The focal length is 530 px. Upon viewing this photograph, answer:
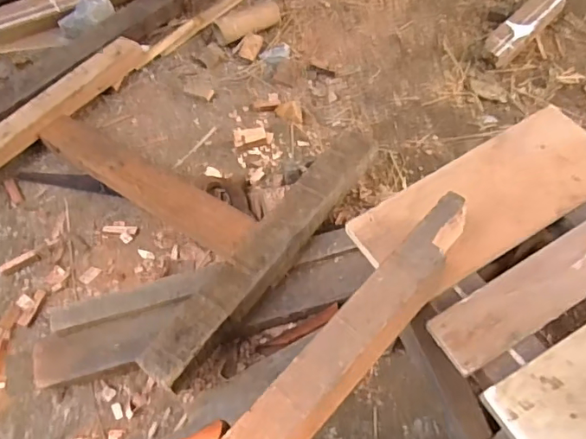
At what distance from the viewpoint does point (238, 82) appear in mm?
1039

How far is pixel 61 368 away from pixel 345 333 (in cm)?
45.2

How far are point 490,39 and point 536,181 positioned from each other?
58.2 cm

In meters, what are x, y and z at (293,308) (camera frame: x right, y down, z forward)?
(0.000, 0.125, 0.738)

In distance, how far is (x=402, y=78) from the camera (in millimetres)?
1031

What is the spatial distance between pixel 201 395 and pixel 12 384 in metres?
0.267

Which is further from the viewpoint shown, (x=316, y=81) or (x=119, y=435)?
(x=316, y=81)

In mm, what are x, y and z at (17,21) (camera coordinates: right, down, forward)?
(-575, -415, 1092)

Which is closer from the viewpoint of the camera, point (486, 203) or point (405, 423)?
point (486, 203)

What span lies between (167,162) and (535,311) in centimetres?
65.2

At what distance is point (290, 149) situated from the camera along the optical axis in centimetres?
93.4

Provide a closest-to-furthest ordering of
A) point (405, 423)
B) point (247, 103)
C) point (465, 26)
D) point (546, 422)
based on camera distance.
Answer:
point (546, 422), point (405, 423), point (247, 103), point (465, 26)

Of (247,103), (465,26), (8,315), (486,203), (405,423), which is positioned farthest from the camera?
(465,26)

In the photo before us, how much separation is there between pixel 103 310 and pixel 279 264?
0.825 feet

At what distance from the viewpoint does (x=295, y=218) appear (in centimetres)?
72.3

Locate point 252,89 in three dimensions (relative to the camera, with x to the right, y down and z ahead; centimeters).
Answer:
(-7.9, -25.4, 102.7)

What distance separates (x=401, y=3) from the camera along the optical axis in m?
1.145

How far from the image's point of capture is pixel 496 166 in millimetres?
566

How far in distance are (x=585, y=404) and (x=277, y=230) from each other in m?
0.405

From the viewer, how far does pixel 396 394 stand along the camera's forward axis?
704 millimetres

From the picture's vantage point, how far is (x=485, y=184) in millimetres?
558

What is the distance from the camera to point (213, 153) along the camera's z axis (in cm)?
93.7

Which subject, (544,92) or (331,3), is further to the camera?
(331,3)
